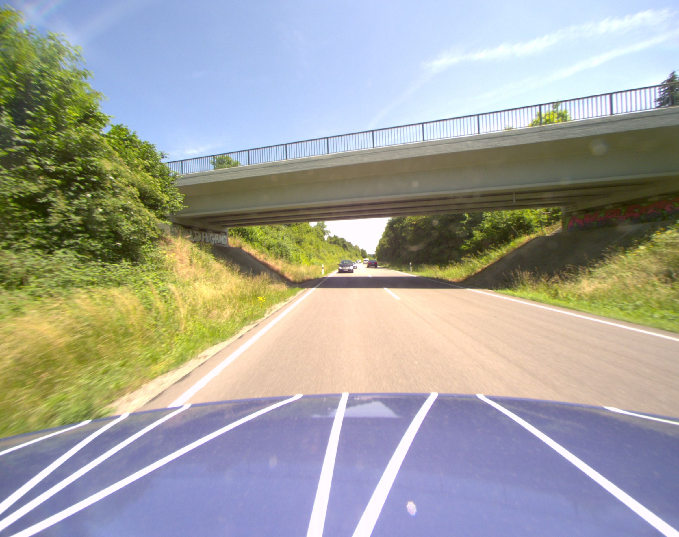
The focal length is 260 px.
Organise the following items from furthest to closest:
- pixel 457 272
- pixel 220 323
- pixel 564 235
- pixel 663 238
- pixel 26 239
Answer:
1. pixel 457 272
2. pixel 564 235
3. pixel 663 238
4. pixel 26 239
5. pixel 220 323

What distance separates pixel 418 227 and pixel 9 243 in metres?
38.0

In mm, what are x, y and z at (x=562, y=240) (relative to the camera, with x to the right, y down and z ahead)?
(14187, -1786, 16365)

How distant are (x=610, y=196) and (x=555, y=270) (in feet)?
19.9

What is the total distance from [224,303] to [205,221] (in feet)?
50.3

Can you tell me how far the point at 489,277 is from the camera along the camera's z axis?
18794 millimetres

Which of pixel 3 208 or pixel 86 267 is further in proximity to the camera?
pixel 86 267

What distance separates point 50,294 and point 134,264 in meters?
4.03

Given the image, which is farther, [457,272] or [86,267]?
[457,272]

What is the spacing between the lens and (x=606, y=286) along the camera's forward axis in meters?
8.04

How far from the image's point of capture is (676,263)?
330 inches

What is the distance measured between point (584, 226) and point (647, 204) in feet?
12.3

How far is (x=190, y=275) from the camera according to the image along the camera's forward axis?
12.8 m

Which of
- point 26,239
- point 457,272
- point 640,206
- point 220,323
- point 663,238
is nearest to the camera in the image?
point 220,323

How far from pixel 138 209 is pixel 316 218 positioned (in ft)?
39.4

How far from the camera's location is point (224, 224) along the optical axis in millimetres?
22730

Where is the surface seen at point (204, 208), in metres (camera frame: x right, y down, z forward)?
(-9.22, -4.08, 18.11)

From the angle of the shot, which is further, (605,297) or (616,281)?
(616,281)

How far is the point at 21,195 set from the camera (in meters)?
6.85

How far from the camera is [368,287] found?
14.9 metres

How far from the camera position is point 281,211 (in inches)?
657

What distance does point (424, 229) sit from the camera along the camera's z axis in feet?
116

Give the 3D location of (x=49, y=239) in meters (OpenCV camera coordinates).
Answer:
(-8.60, -0.86, 8.01)
